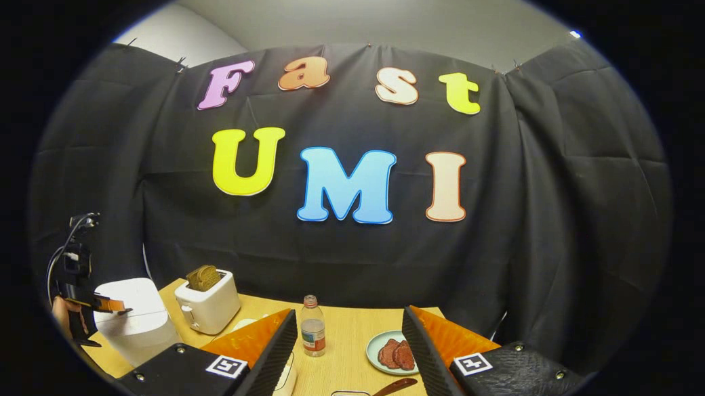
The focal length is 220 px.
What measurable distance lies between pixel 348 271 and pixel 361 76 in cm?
91.9

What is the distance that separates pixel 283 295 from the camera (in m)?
0.769

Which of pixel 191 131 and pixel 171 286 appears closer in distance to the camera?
pixel 171 286

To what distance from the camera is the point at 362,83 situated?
804mm

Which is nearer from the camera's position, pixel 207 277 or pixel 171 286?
pixel 207 277

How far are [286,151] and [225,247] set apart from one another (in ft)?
1.635

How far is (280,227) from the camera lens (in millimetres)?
773

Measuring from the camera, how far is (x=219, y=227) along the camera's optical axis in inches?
29.78

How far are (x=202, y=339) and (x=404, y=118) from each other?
1118 mm

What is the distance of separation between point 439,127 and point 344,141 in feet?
1.290

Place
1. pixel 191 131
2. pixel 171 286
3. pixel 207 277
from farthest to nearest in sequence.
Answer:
pixel 191 131 → pixel 171 286 → pixel 207 277

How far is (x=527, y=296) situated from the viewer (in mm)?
496

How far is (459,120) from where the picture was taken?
0.807 m

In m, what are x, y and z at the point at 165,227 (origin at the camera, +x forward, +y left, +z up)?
(0.712, 0.851, -0.124)

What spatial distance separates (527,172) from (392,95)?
66.3 cm

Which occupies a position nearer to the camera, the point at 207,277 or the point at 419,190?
the point at 207,277

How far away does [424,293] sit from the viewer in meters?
0.771

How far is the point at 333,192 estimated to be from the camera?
78.3 cm

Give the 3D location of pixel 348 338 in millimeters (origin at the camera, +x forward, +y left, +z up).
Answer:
(508, 9, -460)

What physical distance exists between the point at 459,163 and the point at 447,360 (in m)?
0.852

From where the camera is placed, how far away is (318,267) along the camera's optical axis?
2.539 ft

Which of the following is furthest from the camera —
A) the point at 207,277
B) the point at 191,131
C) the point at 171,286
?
the point at 191,131

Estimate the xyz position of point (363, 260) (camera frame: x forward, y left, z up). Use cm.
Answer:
(77.7, -4.0, -26.1)
